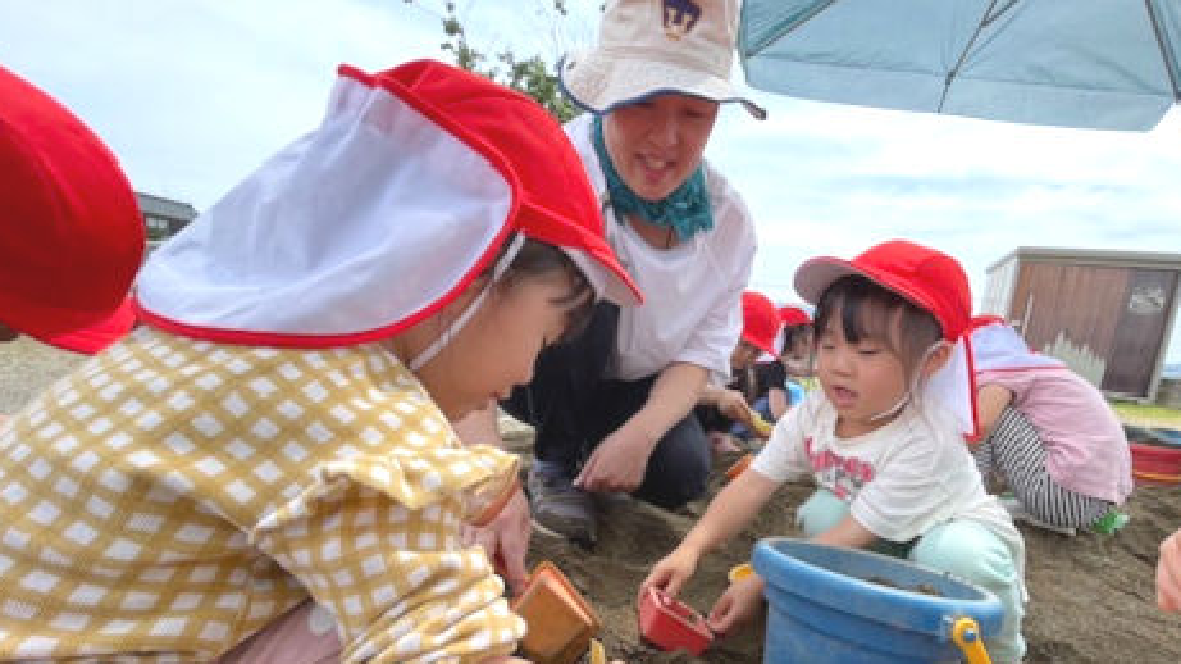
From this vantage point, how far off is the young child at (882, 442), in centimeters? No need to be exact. 119 centimetres.
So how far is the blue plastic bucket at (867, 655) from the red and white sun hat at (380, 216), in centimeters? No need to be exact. 61 centimetres.
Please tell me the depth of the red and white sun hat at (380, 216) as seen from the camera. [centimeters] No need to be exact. 63 centimetres.
